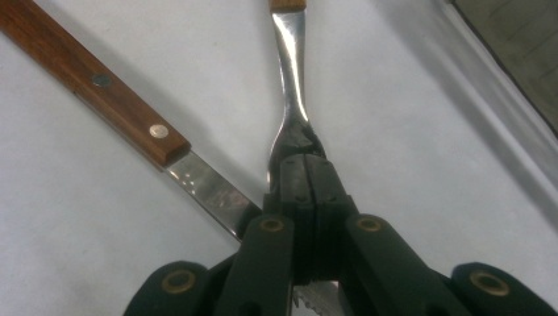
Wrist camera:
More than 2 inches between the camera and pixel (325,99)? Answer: yes
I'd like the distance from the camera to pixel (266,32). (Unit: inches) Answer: 4.6
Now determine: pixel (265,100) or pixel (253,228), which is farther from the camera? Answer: pixel (265,100)
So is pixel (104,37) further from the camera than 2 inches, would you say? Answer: yes
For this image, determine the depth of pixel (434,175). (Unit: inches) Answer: 4.6
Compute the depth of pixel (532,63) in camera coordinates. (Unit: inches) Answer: 4.1
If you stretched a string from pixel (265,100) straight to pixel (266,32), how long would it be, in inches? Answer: 1.1
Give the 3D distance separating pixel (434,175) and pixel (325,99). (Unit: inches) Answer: 2.2
